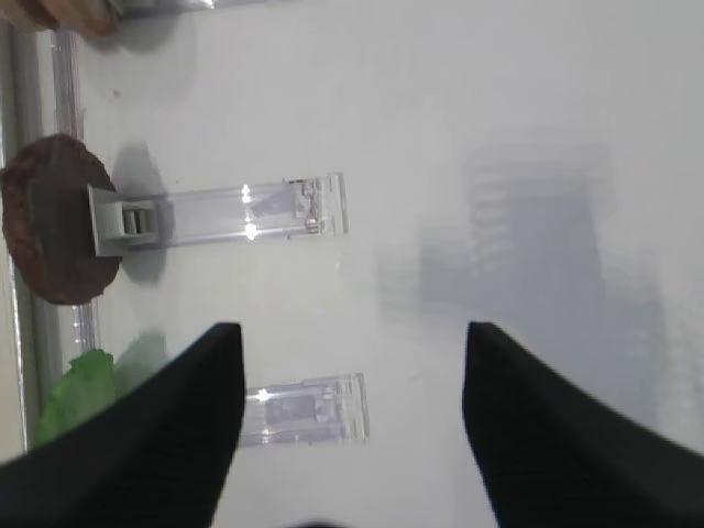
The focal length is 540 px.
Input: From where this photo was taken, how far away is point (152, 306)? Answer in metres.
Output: 0.343 metres, roughly.
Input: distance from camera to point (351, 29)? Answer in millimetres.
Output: The camera is 332 millimetres from point (351, 29).
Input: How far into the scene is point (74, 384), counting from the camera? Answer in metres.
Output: 0.276 metres or so.
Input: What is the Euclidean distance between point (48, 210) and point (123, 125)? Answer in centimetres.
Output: I'd say 9.8 centimetres.
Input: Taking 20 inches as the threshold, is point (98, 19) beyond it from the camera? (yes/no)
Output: no
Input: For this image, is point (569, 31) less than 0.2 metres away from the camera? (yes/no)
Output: no
